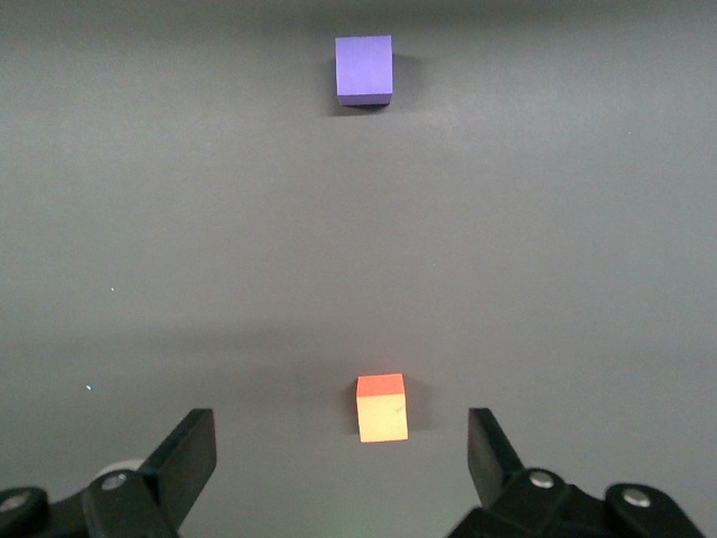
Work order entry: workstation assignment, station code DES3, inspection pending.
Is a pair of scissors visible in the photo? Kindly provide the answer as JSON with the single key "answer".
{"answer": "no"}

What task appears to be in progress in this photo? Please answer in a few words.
Picking up or stacking blocks

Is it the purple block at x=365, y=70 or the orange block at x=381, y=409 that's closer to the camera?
purple block

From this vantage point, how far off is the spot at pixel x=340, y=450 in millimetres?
617

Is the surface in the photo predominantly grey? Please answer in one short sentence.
Yes, the surface is predominantly grey.

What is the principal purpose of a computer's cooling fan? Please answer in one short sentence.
A cooling fan moves heat away from the components to prevent overheating.

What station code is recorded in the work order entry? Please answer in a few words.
DES3

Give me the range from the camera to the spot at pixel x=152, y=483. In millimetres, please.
114

